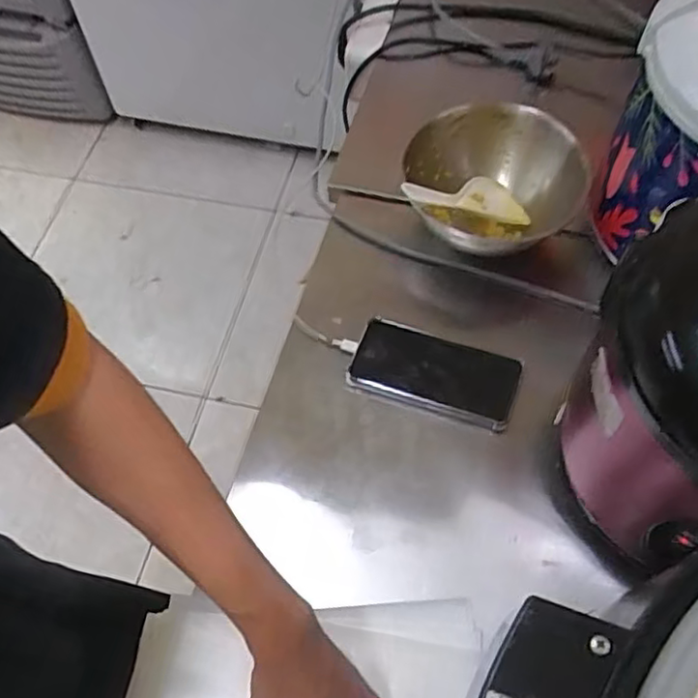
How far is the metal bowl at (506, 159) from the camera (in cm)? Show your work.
Edges: (403, 179), (591, 179)
True size ≈ 20.2 cm
Apparent size = 591 - 403 = 188 px
Focal length ≈ 660 px
Depth = focal length · true size / apparent size = 660 · 20.2 / 188 = 70.9 cm
